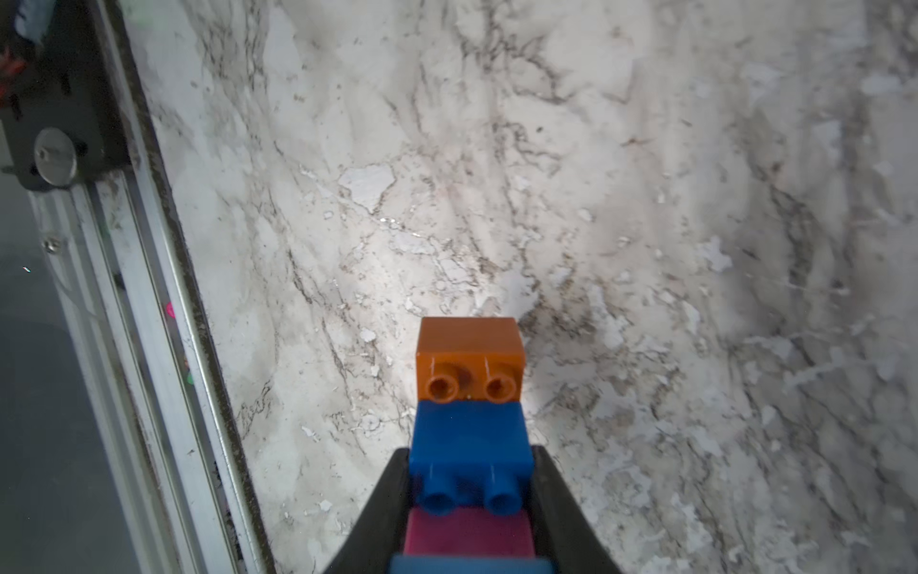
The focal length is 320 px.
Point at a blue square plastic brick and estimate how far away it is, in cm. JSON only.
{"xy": [470, 459], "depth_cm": 7.9}
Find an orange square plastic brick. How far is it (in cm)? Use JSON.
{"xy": [470, 349], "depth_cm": 9.3}
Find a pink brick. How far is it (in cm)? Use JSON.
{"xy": [431, 539], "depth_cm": 7.8}
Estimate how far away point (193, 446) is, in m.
0.20
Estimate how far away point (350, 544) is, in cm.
6.3
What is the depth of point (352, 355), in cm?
18.0
